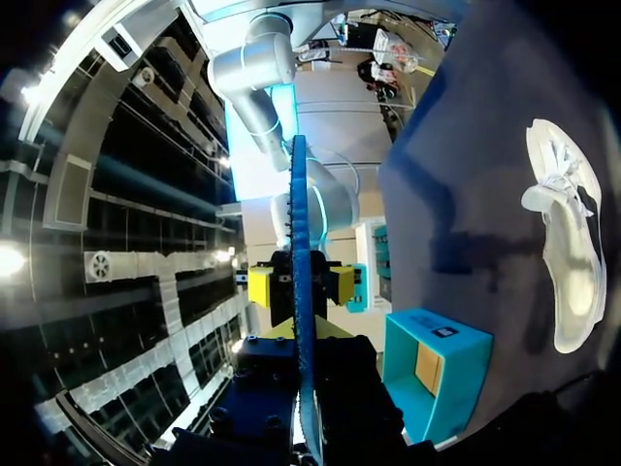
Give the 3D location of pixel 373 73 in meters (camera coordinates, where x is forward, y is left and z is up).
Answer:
(1.776, -0.769, 1.965)

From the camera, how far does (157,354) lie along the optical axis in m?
2.891

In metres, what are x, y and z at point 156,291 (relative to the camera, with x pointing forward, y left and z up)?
(3.419, 3.268, -1.158)

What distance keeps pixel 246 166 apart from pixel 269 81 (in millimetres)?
1492

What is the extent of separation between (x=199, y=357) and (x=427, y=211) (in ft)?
19.098

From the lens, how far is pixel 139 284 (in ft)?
9.753

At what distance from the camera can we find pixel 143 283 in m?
3.081

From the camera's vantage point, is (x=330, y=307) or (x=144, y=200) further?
(x=144, y=200)

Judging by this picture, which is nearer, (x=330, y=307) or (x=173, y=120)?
(x=330, y=307)

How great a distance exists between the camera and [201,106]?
448.0cm

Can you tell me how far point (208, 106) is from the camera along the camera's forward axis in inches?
187.12

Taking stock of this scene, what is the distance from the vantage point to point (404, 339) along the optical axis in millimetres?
599

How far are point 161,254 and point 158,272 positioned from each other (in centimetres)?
39.4

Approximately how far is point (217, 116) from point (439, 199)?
694.2 centimetres

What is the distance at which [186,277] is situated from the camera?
174.49 inches

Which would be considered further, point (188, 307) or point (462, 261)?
point (188, 307)

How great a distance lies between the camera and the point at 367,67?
1.811 m
